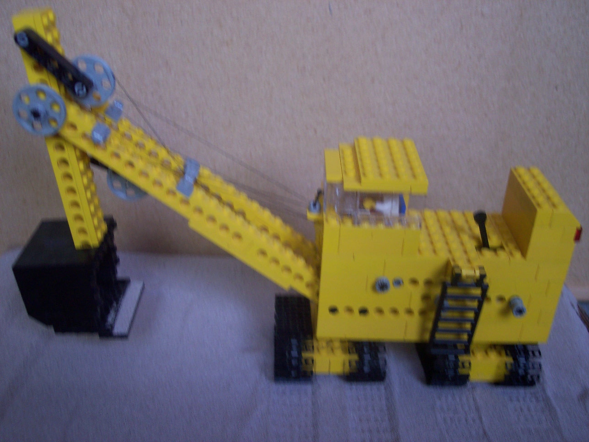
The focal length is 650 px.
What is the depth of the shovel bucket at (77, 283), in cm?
36.3
